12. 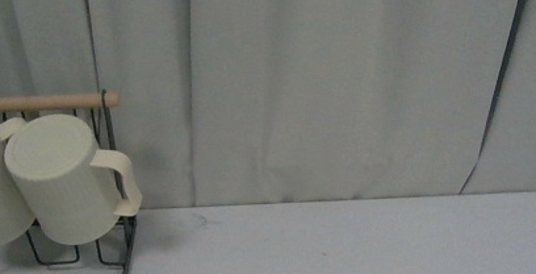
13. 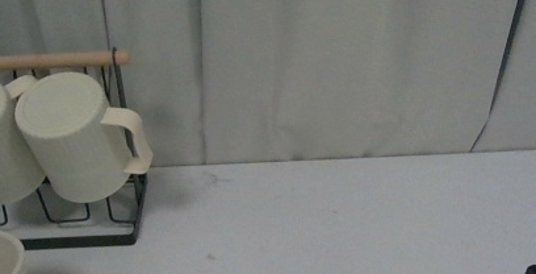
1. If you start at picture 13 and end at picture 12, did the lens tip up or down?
Up
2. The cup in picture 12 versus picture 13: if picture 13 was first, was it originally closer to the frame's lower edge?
No
